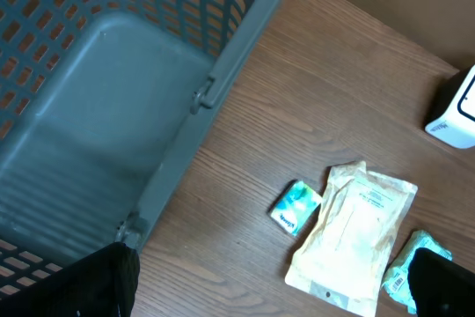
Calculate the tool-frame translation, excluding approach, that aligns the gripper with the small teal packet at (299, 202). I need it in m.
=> 0.045 metres right; 0.180 metres down
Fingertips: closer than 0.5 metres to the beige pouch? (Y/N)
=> Y
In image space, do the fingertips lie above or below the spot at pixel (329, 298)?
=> above
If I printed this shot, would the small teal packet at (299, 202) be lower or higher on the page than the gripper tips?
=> higher
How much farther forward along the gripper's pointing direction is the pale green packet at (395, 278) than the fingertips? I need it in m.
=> 0.255 metres
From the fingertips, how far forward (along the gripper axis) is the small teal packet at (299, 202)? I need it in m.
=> 0.296 metres
